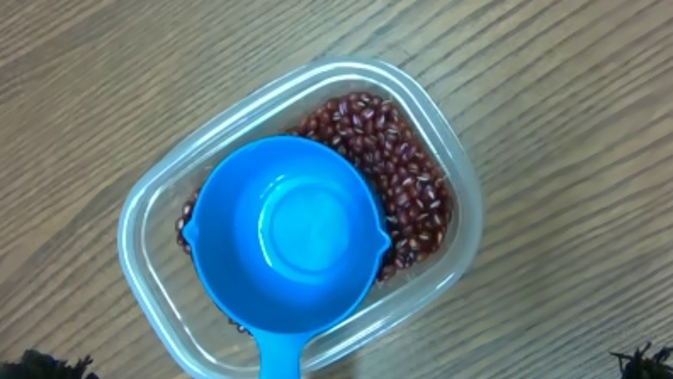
**Question:** Using depth, how far is the surface at (558, 170) from the bean tub at (157, 305)? A rough figure will do. Answer in a sentence.
**Answer:** The 3D distance between the surface at (558, 170) and the bean tub at (157, 305) comes to 9 inches.

**Question:** What's the z-distance of the surface at (473, 335) from the camera? A rough figure will do. Answer in a sentence.
**Answer:** From the lens, the surface at (473, 335) is about 12 inches away.

**Question:** depth of the bean tub at (157, 305)
A rough figure will do. Answer in a sentence.
**Answer:** Along the camera's viewing axis, the bean tub at (157, 305) is 10 inches out.

